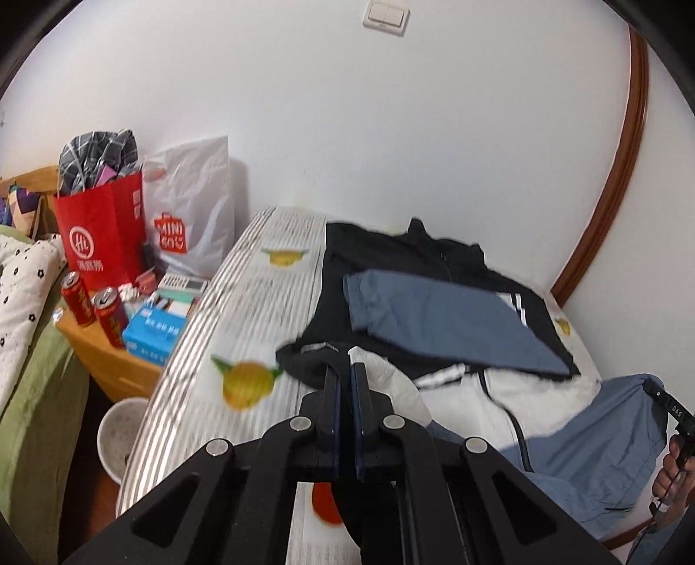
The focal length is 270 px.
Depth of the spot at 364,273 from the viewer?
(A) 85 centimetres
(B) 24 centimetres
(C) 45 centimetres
C
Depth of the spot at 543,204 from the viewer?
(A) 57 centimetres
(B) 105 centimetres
A
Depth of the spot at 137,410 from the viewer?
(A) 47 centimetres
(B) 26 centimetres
A
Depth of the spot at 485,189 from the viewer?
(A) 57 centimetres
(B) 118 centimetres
A
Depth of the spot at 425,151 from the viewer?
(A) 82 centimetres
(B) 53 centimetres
B
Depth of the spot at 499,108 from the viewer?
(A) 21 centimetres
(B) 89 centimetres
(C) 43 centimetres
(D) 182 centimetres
C
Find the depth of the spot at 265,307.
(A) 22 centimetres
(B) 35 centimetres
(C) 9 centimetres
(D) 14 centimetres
B
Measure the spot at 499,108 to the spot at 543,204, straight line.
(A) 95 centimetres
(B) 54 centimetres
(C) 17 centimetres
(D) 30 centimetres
D
